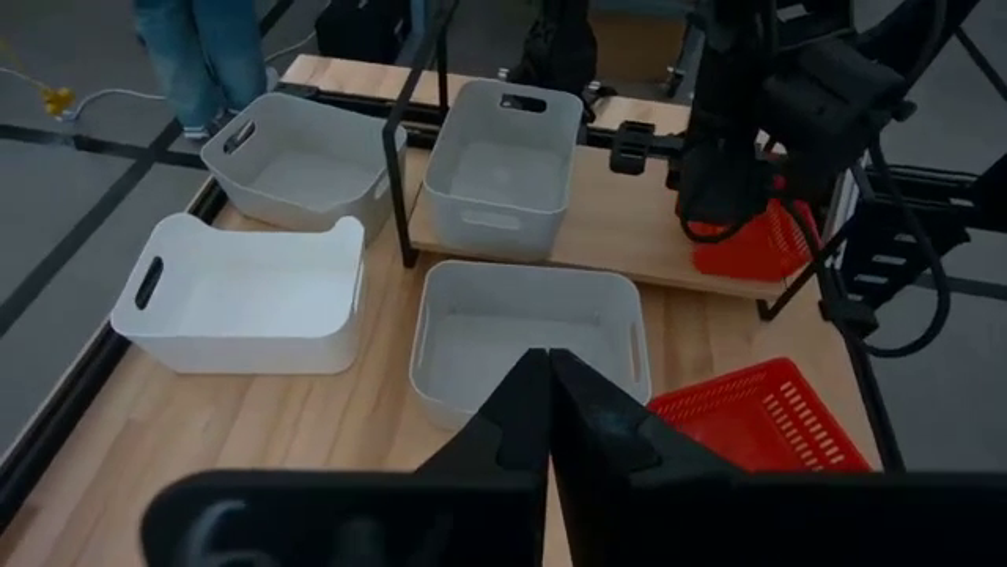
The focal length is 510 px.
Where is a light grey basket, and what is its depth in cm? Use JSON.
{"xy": [501, 159], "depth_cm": 60.5}
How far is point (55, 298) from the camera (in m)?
1.484
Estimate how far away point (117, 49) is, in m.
2.280
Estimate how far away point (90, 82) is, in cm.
212.5
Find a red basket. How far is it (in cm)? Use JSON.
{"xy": [752, 411], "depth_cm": 49.1}
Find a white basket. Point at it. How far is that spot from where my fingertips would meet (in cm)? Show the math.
Where the fingertips would meet: pixel (554, 377), depth: about 11.0 cm
White basket: pixel (239, 304), depth: about 51.6 cm
Forward = object depth - fingertip depth = 51.6 - 11.0 = 40.6 cm
Right of the fingertips: about -28.2 cm
Down from the fingertips: about -0.2 cm
Distance = sqrt(forward^2 + right^2 + down^2) = sqrt(40.6^2 + (-28.2)^2 + (-0.2)^2) = 49.4 cm
